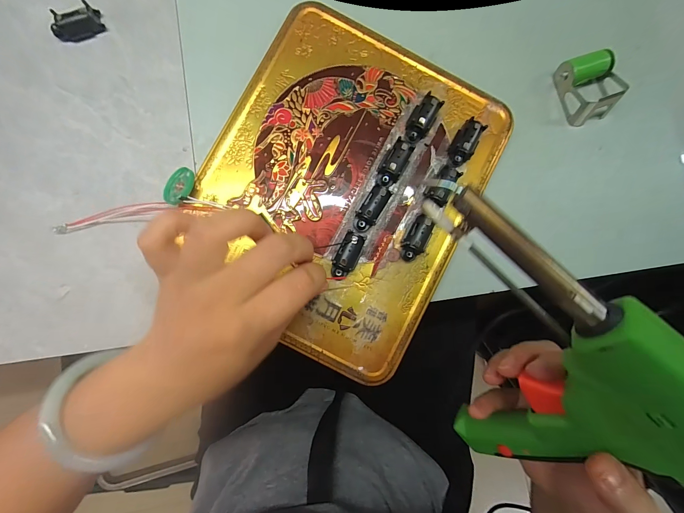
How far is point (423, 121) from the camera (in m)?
0.214
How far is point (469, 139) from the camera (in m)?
0.217
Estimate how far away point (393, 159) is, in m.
0.210
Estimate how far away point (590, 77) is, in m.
0.229
